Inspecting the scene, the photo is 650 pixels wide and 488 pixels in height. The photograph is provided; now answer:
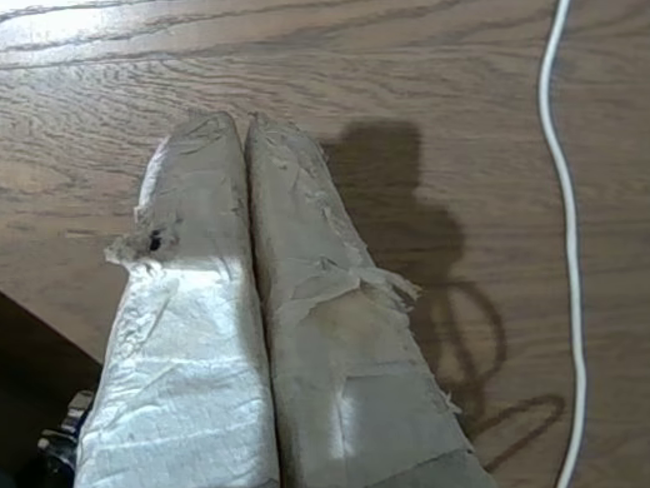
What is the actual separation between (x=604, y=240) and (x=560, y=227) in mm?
37

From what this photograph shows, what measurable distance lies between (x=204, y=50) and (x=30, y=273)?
21.5 cm

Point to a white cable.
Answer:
[545,108]

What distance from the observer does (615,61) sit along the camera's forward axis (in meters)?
0.63

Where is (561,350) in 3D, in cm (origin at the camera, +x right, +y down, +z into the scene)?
(18.2, 8.3, 68.8)

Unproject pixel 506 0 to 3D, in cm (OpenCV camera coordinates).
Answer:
(12.9, -17.7, 60.7)

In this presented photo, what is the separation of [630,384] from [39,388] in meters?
0.47

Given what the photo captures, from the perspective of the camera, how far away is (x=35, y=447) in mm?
449

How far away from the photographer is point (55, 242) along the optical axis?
1.945 ft

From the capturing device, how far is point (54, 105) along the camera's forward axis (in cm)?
56.7

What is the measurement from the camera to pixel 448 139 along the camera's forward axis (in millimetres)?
625

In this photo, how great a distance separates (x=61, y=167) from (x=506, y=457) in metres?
0.43

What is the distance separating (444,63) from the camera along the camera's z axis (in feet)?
2.00

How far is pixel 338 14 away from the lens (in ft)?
1.93

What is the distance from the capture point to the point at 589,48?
62.7 cm
